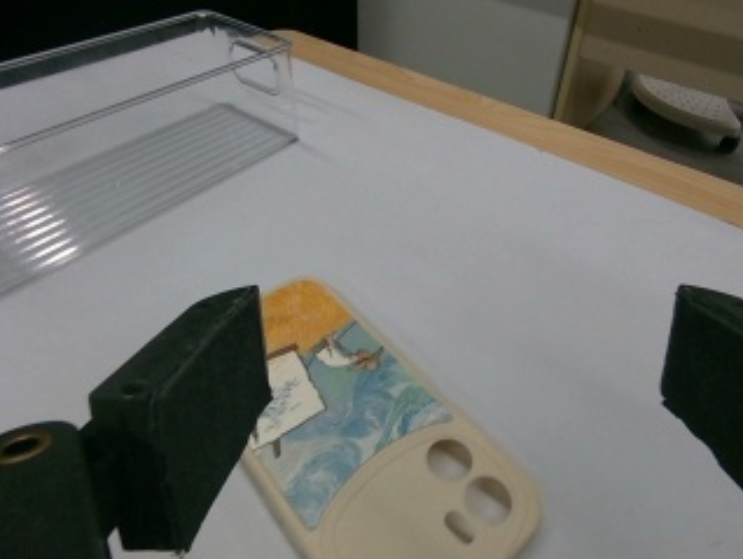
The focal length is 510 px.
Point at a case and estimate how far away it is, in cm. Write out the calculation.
Location: (384, 445)
Opposite edges: (287, 531), (429, 385)
Apparent size = sqrt((429 - 287)^2 + (531 - 385)^2) = 204 px
Physical size ≈ 8.1 cm
Depth = focal length * physical size / apparent size = 510 * 8.1 / 204 = 20.2 cm
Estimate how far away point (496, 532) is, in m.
0.19
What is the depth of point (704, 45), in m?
1.19
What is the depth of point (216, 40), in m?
0.37
